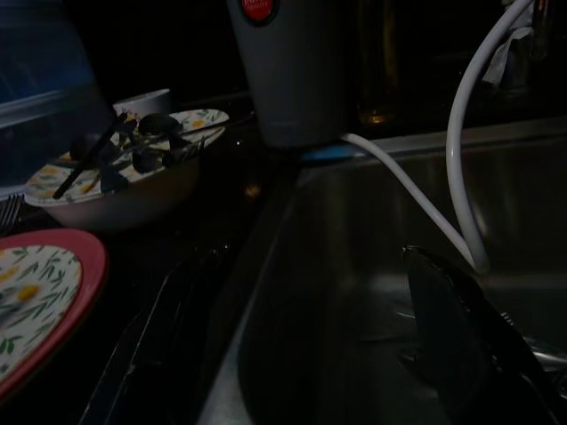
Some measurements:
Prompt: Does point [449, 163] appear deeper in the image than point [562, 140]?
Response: No.

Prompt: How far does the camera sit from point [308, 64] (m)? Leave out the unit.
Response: 0.374

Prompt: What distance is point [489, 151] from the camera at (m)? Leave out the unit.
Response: 0.383

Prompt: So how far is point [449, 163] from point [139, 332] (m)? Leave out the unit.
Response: 0.256

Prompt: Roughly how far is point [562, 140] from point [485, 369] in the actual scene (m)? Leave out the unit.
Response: 0.401

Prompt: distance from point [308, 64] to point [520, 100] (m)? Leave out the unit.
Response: 0.235

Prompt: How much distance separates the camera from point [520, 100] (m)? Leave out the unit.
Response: 0.390

